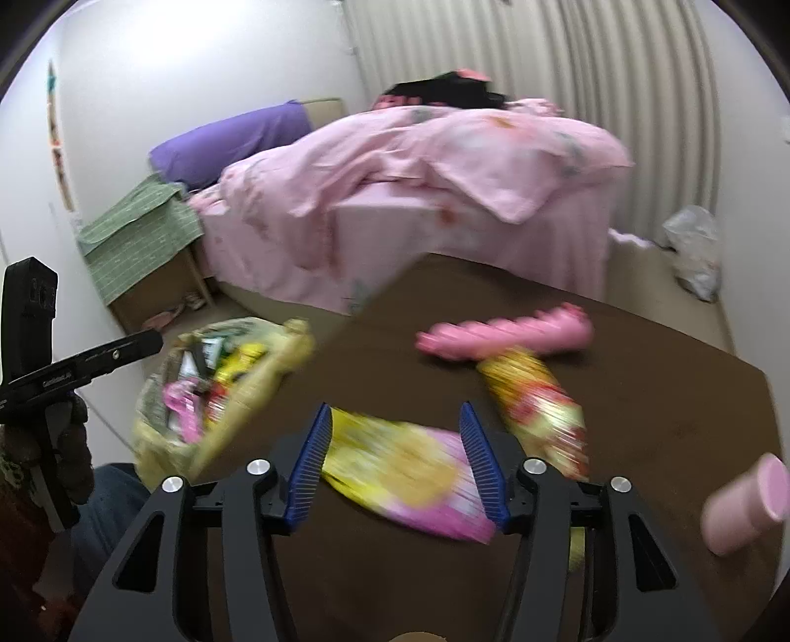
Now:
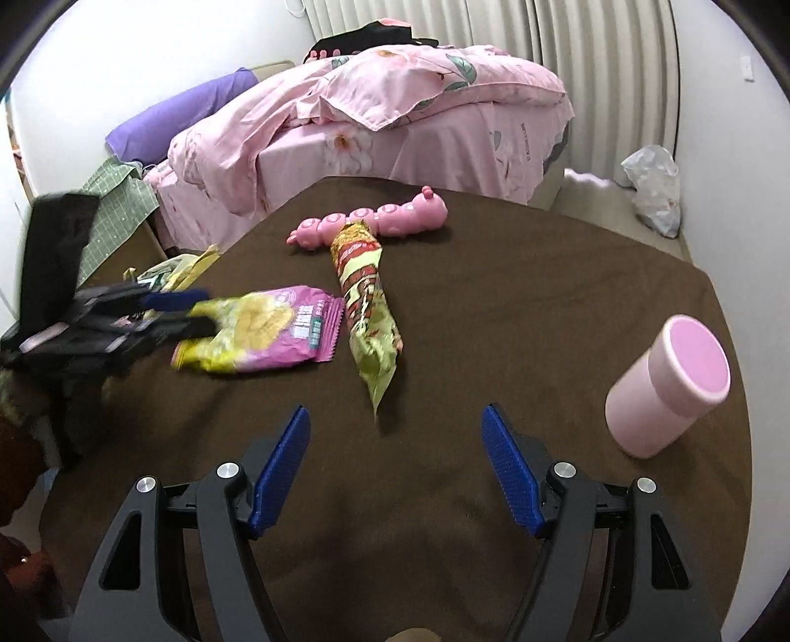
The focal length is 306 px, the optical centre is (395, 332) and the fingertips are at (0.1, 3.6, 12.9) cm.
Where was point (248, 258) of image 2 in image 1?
[364, 358]
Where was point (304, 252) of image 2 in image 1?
[441, 363]
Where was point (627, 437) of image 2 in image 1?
[717, 542]
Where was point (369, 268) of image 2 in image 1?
[579, 433]
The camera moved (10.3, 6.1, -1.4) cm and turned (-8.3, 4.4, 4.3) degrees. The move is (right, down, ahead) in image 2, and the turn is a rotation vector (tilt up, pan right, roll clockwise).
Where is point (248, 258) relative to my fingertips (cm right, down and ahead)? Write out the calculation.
In image 1: (364, 358)
Lens distortion: too large to triangulate
Depth: about 27.8 cm
Right of the camera: about -14.9 cm
Down from the camera: about -7.5 cm
Offset = (right, down, depth) - fingertips = (-14.9, -7.5, 27.8) - (0.1, 3.6, 12.9) = (-15.0, -11.1, 14.9) cm
Between the fingers? no
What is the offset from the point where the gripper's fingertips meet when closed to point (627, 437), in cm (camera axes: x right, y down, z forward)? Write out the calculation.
In image 1: (717, 542)
Lens distortion: too large to triangulate
Depth: about 12.3 cm
Right of the camera: about 12.6 cm
Down from the camera: about 5.7 cm
Offset = (right, down, depth) - fingertips = (12.6, 5.7, 12.3) - (0.1, 3.6, 12.9) = (12.5, 2.1, -0.6) cm
Between the fingers? no
